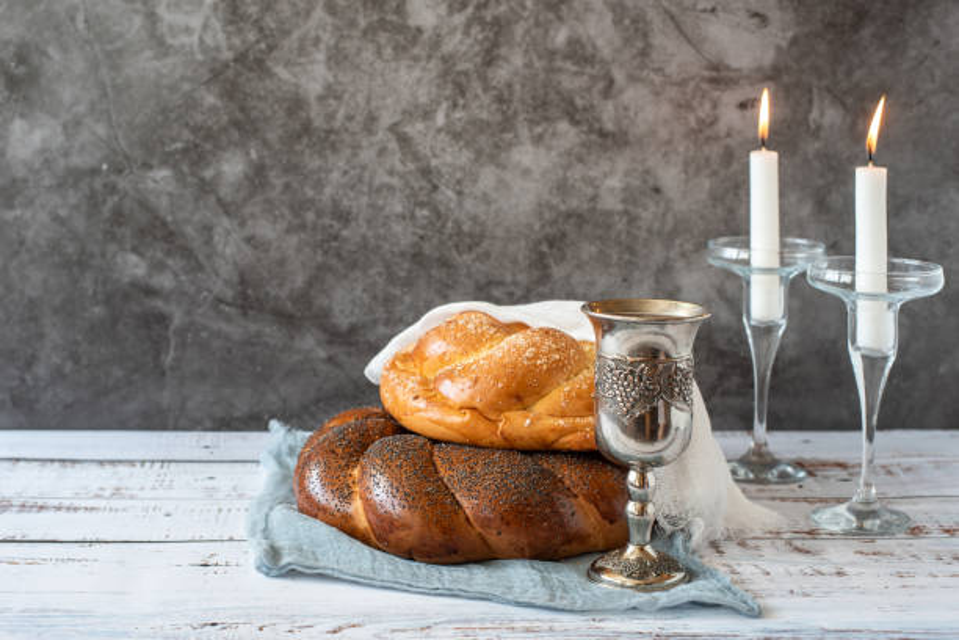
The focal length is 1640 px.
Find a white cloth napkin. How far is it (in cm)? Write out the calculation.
Location: (677, 482)
Edges: (439, 306), (774, 526)
Span in the image = √((774 - 439)² + (526 - 306)²) = 401 px
Real span ≈ 22.4 cm
Depth = focal length × real span / span in the image = 1640 × 22.4 / 401 = 91.6 cm
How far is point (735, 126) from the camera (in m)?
1.136
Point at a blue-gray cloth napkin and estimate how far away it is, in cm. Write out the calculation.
Location: (464, 581)
Edges: (253, 520), (756, 614)
Span in the image = √((756 - 253)² + (614 - 520)²) = 512 px
Real span ≈ 26.6 cm
Depth = focal length × real span / span in the image = 1640 × 26.6 / 512 = 85.2 cm
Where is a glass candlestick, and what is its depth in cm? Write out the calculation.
Location: (870, 369)
Edges: (861, 532), (892, 259)
Span in the image = √((892 - 861)² + (532 - 259)²) = 275 px
Real span ≈ 15.2 cm
Depth = focal length × real span / span in the image = 1640 × 15.2 / 275 = 90.6 cm
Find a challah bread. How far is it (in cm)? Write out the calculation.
Location: (456, 494)
Edges: (296, 472), (622, 520)
Span in the image = √((622 - 296)² + (520 - 472)²) = 330 px
Real span ≈ 17.4 cm
Depth = focal length × real span / span in the image = 1640 × 17.4 / 330 = 86.5 cm
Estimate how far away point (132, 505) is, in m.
0.964
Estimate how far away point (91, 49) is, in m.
1.108
